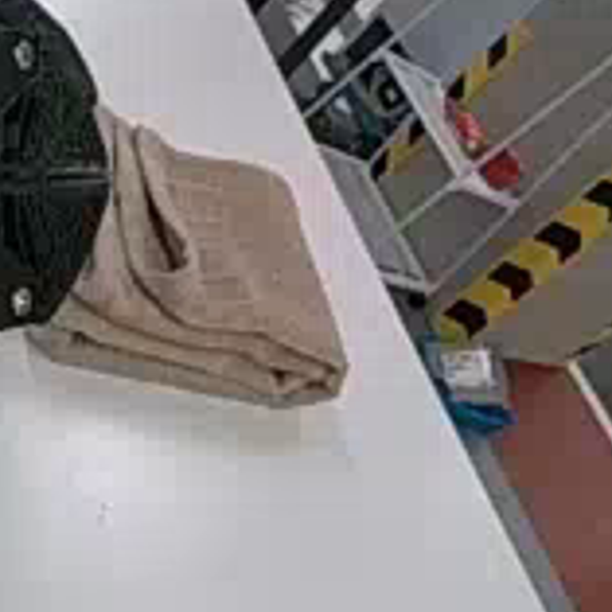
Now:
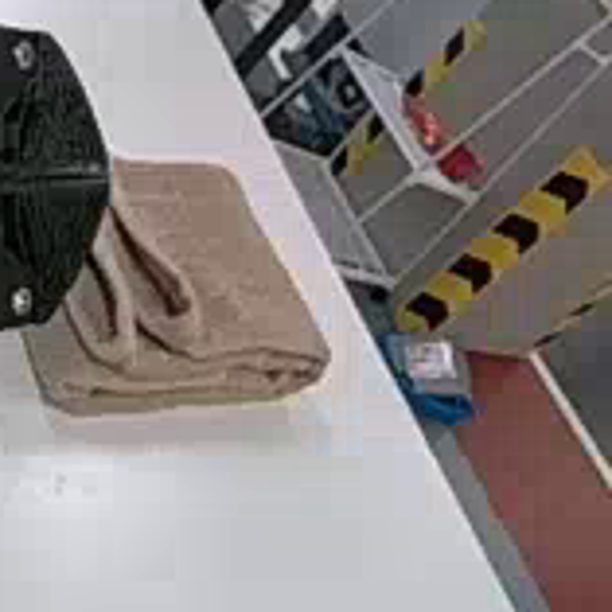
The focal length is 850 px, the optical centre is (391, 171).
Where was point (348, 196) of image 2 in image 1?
[388, 201]
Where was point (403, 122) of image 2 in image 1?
[444, 126]
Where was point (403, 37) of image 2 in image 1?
[446, 40]
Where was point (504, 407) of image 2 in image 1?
[542, 417]
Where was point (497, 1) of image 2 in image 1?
[542, 6]
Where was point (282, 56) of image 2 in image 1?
[324, 58]
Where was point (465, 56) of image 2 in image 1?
[508, 60]
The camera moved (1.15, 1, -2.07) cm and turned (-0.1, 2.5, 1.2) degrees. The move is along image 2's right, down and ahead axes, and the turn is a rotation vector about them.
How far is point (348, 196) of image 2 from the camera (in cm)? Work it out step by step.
In image 1: (388, 201)
Lens distortion: small
With the camera's turn undone = (388, 201) rotated by (0.1, -2.5, -1.2) degrees = (352, 200)
Disparity in x = 352 - 348 = 4 px, too small to triangulate
Depth ≈ 286.5 cm
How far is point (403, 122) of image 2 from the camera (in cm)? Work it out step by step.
In image 1: (444, 126)
Lens distortion: small
With the camera's turn undone = (444, 126) rotated by (0.1, -2.5, -1.2) degrees = (406, 124)
Disparity in x = 406 - 403 = 3 px, too small to triangulate
Depth ≈ 244.2 cm
